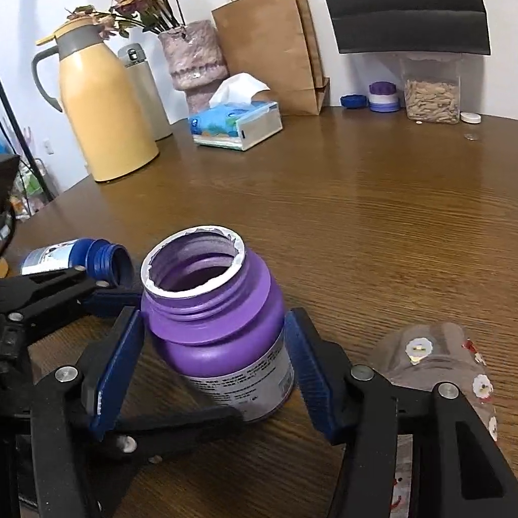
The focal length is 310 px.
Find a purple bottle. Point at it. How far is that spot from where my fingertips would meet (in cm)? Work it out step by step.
Where the fingertips would meet: at (216, 316), depth ≈ 12.9 cm
Purple bottle: at (214, 309), depth ≈ 10.5 cm
Forward = object depth - fingertip depth = 10.5 - 12.9 = -2.4 cm
Right of the fingertips ≈ -0.1 cm
Down from the fingertips ≈ -1.0 cm
Distance = √(forward² + right² + down²) = √((-2.4)² + (-0.1)² + (-1.0)²) = 2.6 cm
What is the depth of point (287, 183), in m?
0.35
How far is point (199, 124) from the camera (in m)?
0.52
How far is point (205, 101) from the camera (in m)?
0.65
